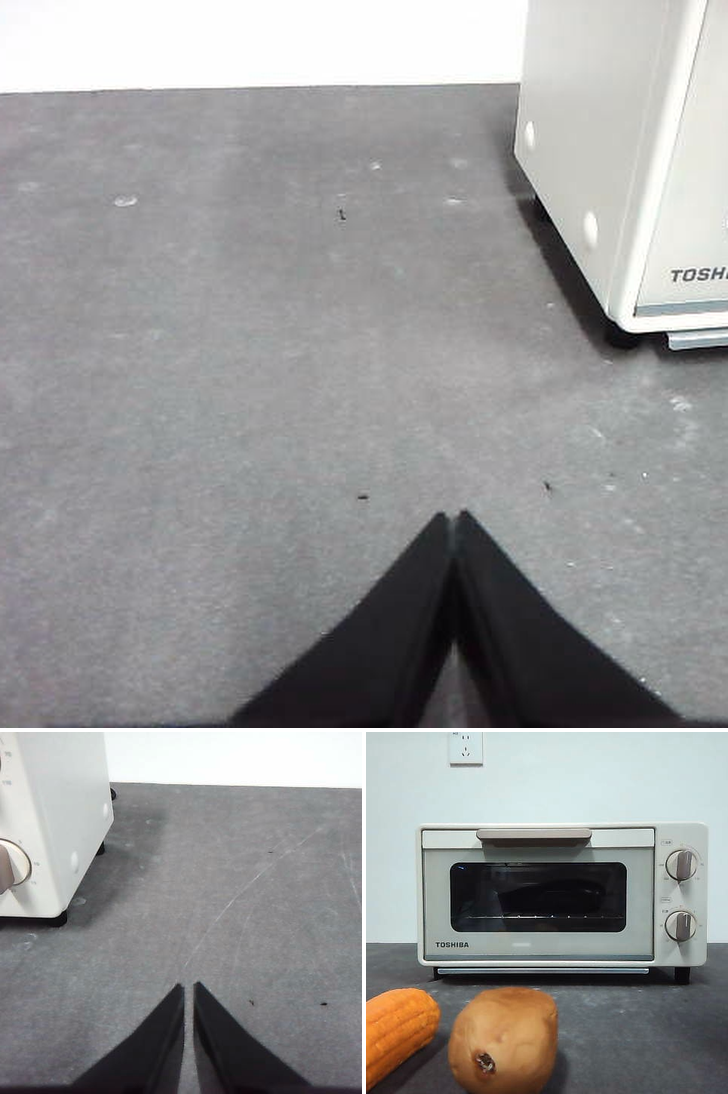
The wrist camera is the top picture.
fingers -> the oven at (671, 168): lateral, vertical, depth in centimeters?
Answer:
right: 8.3, up: 4.8, forward: 17.4
